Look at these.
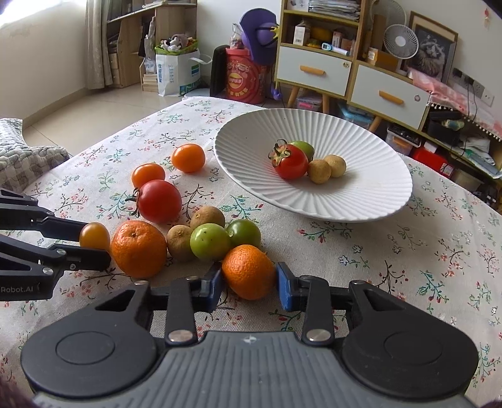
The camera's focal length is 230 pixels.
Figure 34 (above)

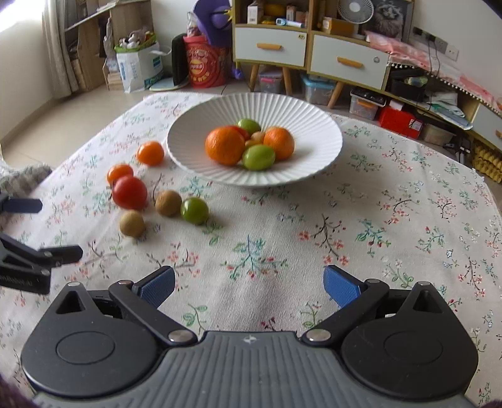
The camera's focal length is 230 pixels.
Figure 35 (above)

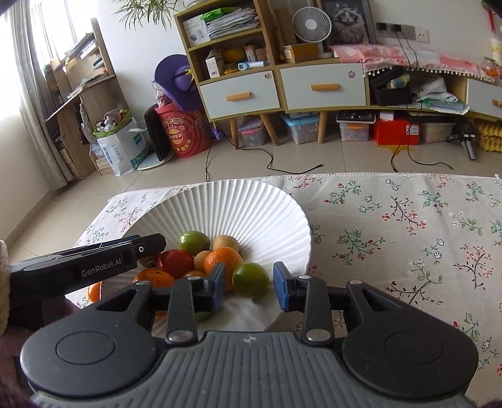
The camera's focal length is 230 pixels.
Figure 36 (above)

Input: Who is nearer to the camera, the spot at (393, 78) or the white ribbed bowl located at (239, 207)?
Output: the white ribbed bowl located at (239, 207)
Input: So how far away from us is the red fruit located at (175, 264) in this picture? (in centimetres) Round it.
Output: 21 centimetres
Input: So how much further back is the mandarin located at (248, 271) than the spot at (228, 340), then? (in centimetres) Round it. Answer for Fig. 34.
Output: 7 centimetres
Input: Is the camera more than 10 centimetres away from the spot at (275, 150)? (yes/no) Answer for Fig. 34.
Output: yes
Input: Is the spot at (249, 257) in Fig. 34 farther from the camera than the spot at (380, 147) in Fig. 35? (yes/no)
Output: no
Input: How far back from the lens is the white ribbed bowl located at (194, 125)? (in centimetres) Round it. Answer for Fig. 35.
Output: 29 centimetres
